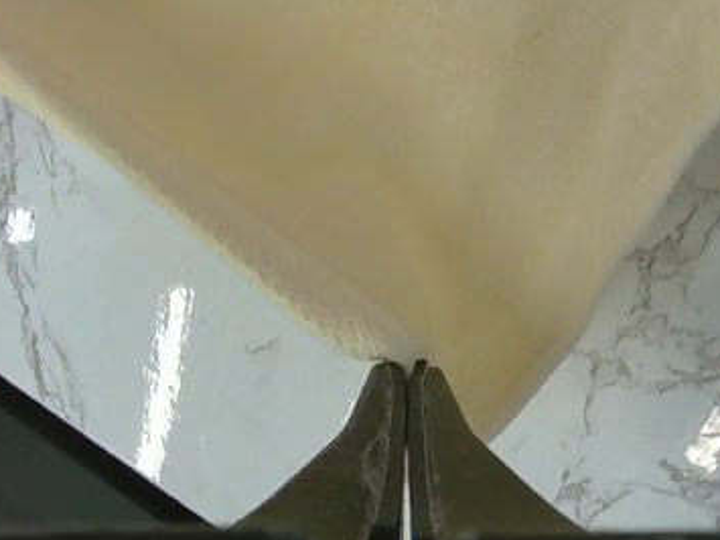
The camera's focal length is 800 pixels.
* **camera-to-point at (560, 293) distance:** 0.173 m
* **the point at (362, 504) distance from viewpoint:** 0.084 m
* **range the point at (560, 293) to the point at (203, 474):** 0.154 m
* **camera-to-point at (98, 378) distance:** 0.286 m
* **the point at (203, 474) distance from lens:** 0.274 m
